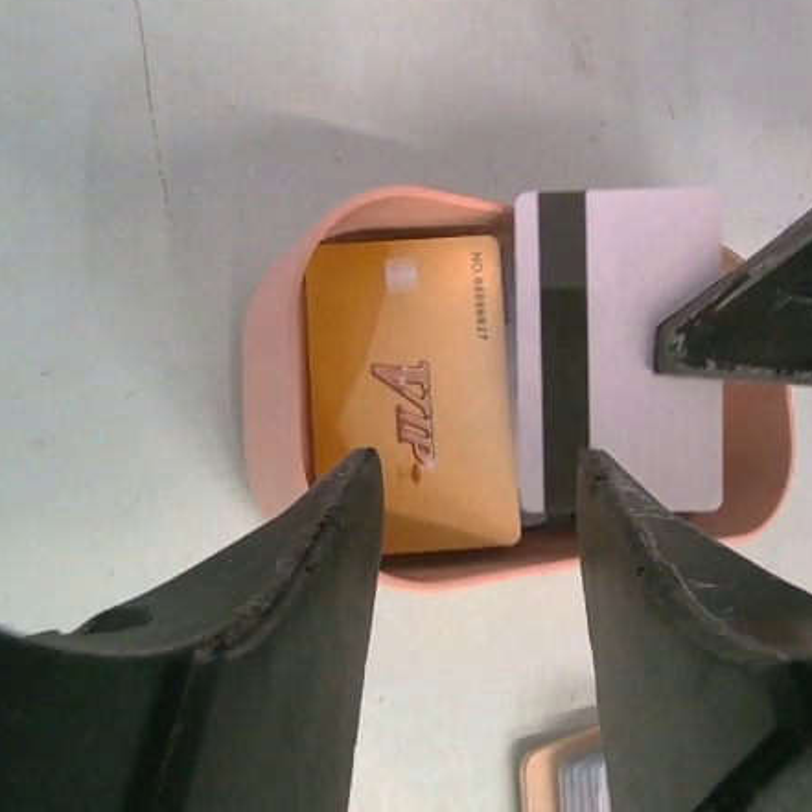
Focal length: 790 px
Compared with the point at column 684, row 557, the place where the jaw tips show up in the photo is higher.
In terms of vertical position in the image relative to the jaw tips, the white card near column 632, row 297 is further up.
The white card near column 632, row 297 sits 8.1 centimeters from the gripper's fingertips.
